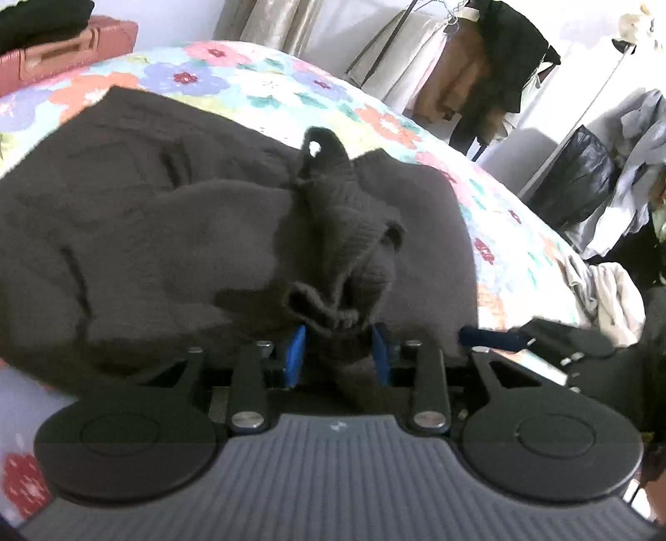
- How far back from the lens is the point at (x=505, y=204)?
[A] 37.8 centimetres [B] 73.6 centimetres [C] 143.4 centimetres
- [B]
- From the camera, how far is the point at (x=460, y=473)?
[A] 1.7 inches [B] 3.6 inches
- [A]
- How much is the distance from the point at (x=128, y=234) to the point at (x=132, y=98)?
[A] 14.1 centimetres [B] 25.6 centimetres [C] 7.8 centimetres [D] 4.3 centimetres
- [B]
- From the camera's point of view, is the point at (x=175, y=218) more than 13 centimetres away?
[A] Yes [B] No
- [A]
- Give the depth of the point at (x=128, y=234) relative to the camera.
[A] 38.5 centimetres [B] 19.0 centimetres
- [B]
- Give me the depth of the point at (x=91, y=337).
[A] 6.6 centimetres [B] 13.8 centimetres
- [B]
